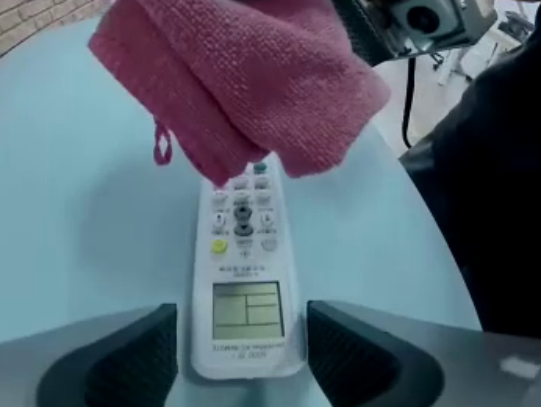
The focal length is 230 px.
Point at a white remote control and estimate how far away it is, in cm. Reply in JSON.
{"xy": [247, 280], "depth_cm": 10.7}
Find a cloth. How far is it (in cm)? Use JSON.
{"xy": [235, 60], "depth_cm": 6.6}
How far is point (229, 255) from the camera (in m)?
0.115
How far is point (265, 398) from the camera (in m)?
0.086
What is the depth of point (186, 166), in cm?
17.4
